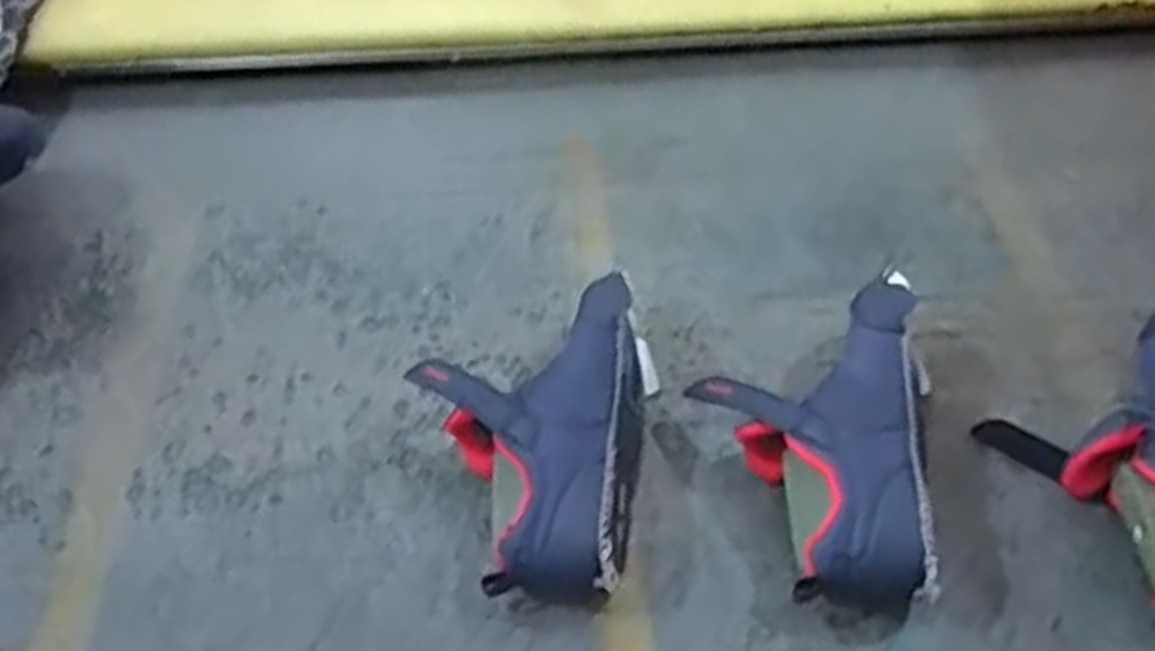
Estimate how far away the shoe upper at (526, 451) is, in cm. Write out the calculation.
Endpoints: (619, 272), (489, 595)
Actual size ≈ 23.6 cm
Apparent size = √((619 − 489)² + (595 − 272)²) = 348 px
Focal length ≈ 1180 px
Depth = focal length × actual size / apparent size = 1180 × 23.6 / 348 = 80.0 cm
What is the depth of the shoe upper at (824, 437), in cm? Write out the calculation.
Endpoints: (890, 269), (797, 599)
Actual size ≈ 22.6 cm
Apparent size = √((890 − 797)² + (599 − 269)²) = 343 px
Depth = focal length × actual size / apparent size = 1180 × 22.6 / 343 = 77.7 cm
